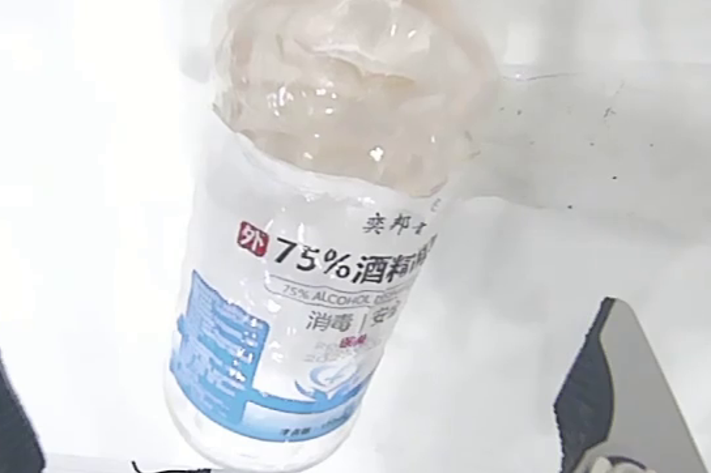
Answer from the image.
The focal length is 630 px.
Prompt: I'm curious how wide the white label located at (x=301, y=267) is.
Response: 5.4 cm

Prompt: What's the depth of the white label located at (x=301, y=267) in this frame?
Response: 14.1 cm

